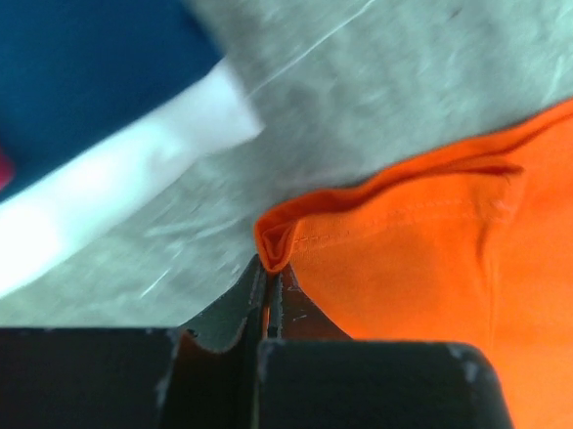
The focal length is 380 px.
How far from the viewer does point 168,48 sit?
77 mm

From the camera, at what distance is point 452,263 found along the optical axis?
164 millimetres

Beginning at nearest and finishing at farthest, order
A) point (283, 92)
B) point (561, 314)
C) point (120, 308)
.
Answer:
point (283, 92) → point (120, 308) → point (561, 314)

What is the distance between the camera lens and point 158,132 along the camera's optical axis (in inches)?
3.84

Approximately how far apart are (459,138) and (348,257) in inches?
2.45

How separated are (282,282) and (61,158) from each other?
0.065 metres

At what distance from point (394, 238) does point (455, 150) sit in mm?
41

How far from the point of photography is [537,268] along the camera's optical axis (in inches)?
6.92

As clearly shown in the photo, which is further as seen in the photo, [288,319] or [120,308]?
[120,308]

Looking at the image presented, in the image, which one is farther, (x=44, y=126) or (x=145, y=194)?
(x=145, y=194)

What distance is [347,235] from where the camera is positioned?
152 millimetres

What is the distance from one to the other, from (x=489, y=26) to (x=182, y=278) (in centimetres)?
14.6

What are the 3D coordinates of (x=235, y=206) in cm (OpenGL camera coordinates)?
(-2.0, 0.3, -14.7)

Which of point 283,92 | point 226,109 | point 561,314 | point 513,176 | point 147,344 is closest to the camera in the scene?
point 147,344

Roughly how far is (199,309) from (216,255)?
0.032 m

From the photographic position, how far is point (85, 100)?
0.257 ft

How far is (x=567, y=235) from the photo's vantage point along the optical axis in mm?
168

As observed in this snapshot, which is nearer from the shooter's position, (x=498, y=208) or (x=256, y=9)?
(x=256, y=9)

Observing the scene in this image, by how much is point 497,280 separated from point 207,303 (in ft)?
0.437

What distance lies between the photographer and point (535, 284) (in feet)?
0.594

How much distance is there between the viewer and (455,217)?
0.506 ft

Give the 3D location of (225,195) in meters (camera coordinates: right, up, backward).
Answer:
(-0.023, 0.007, -0.144)

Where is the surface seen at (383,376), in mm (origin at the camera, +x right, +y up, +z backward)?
(8, -13, -31)
